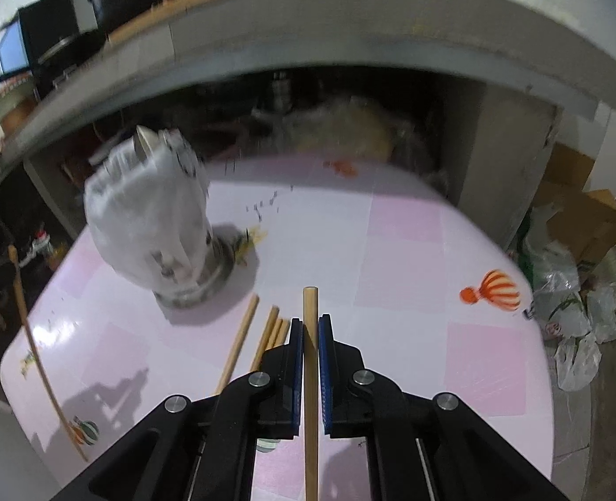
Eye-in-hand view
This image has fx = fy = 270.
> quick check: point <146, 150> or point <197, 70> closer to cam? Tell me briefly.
Point <146, 150> is closest.
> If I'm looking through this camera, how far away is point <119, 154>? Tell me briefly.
About 22.8 centimeters.
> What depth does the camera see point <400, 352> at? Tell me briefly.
Somewhere near 23.2 centimeters.
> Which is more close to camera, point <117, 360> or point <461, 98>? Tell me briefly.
The nearer one is point <117, 360>.
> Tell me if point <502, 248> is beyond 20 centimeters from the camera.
Yes.
